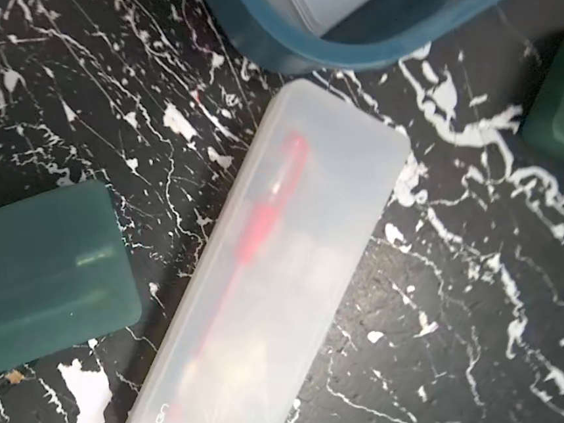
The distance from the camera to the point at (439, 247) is 0.280 m.
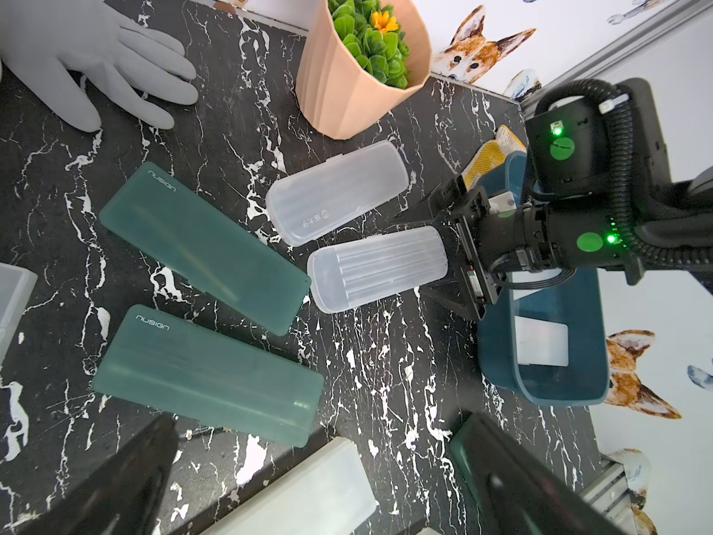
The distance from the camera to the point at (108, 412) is 0.231 m.
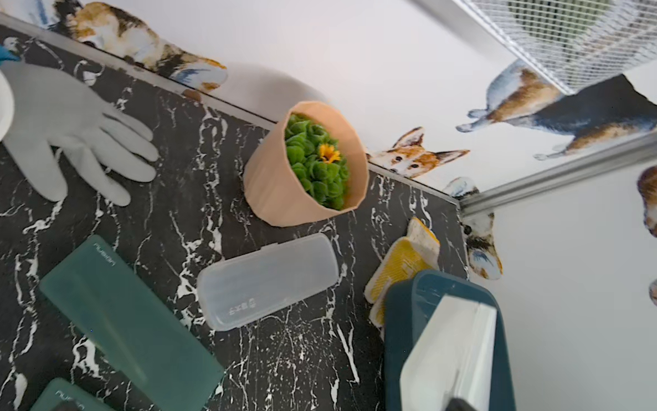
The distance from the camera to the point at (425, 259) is 0.716 m.
